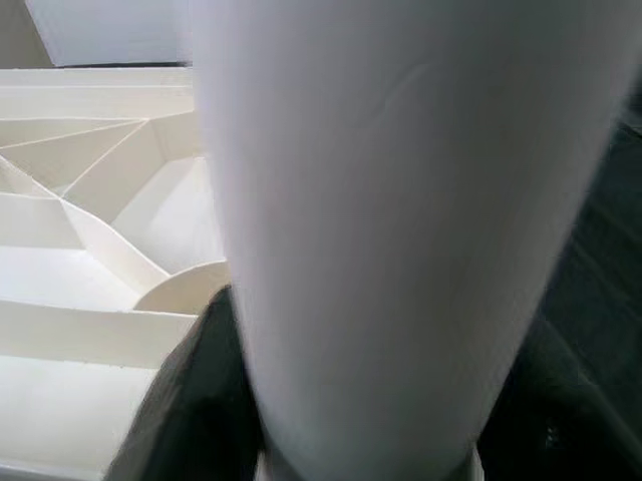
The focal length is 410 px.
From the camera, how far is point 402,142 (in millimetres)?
46

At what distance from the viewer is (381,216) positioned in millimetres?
51

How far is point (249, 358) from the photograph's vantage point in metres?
0.061

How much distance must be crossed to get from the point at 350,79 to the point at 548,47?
2.1 cm

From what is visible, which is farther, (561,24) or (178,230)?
(178,230)

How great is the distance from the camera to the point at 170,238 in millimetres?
235

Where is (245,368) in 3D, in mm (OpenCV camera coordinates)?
(-11, 20, 61)

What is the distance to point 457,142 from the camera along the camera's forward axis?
46 millimetres

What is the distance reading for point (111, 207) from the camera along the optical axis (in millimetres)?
263

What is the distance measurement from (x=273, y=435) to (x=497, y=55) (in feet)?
0.194

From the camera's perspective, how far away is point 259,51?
0.046 metres

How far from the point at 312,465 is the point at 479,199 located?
0.045 m

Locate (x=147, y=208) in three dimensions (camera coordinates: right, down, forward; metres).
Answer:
(-0.112, -0.017, 0.263)

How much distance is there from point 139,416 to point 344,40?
0.057 metres

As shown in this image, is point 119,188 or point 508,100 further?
point 119,188

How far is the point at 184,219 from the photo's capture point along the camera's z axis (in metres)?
0.253

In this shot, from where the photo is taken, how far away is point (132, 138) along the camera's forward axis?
318 mm

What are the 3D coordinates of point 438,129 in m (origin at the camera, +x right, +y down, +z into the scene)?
(0.013, -0.012, 0.045)

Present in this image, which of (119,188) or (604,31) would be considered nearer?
(604,31)

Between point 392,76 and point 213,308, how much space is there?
46 millimetres

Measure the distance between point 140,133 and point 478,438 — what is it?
1.085 feet
